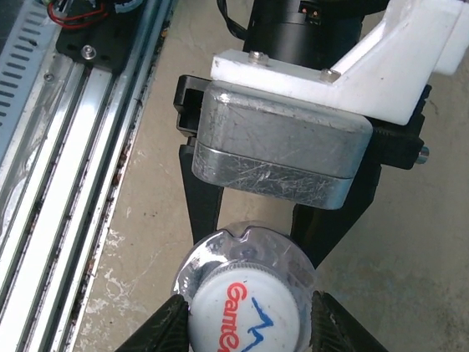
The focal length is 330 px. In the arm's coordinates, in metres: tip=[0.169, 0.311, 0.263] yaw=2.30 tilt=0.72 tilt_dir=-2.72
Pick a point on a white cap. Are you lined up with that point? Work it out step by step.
White cap: at (245, 324)
Where the gripper would land if lowered straight down: (251, 310)
Offset right in the image: about -0.003 m
Offset up in the image: about -0.002 m
Image right, in the arm's axes = (cos(yaw), sin(yaw)) = (cos(2.30), sin(2.30)) = (-0.666, 0.746)
Image up, in the arm's axes = (-sin(yaw), cos(yaw)) = (-0.746, -0.666)
Move = offset right * image right + offset up * image up = -0.003 * (-0.666, 0.746) + (-0.002) * (-0.746, -0.666) = (0.003, -0.001) m
Goal = tip + move = (0.169, 0.311) + (0.003, -0.001) = (0.172, 0.310) m
Distance to move = sqrt(0.003^2 + (-0.001)^2) = 0.003 m
Lined up (within 0.02 m)? 0.003 < 0.02, so yes
